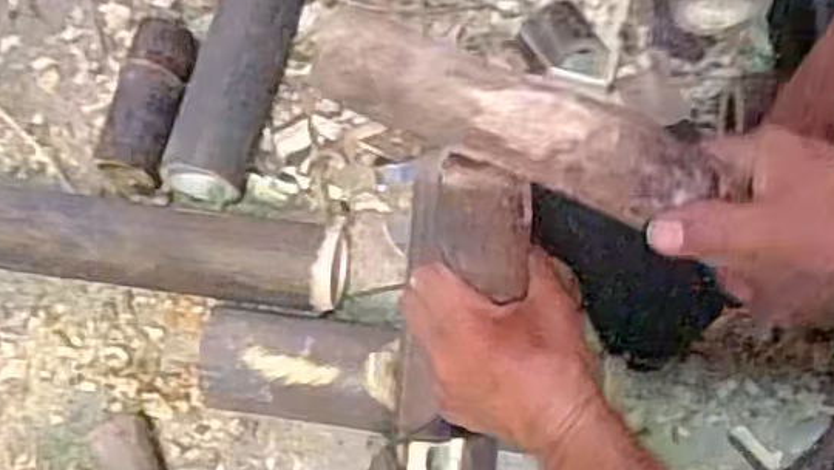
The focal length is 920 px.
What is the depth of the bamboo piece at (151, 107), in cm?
76.1
